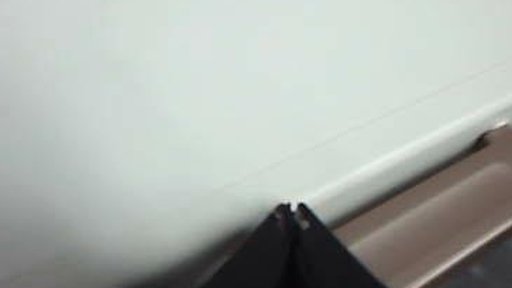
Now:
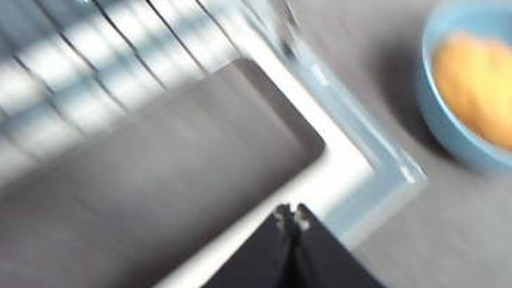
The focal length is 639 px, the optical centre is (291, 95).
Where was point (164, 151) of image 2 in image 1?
out of view
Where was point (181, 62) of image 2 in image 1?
out of view
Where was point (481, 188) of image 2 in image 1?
out of view
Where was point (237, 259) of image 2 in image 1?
on the gripper
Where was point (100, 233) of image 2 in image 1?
out of view
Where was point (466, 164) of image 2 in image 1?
out of view
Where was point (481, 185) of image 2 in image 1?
out of view
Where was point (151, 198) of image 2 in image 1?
out of view
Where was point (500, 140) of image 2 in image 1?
out of view
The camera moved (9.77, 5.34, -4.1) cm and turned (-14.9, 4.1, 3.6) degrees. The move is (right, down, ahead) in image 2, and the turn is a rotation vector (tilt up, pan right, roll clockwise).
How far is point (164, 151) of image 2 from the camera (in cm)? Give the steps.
Match in image 1: out of view, so can't triangulate
Depth by eye: about 38.8 cm
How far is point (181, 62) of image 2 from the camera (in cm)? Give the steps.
Match in image 1: out of view, so can't triangulate
Depth by eye: about 41.7 cm
